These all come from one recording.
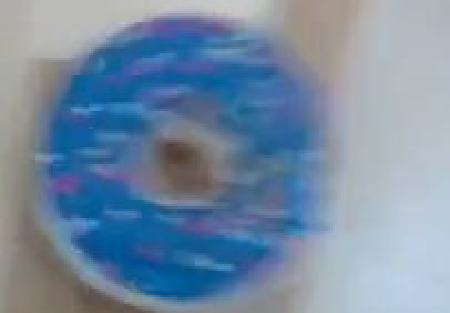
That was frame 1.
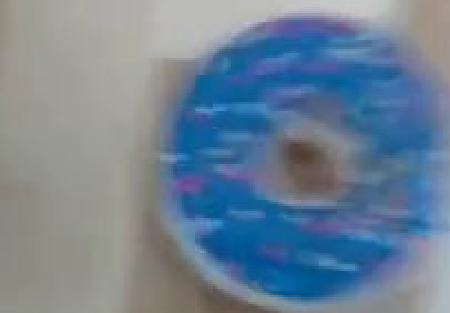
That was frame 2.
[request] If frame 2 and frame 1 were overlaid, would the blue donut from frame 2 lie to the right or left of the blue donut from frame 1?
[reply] right
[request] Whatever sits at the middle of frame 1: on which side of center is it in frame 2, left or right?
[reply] right
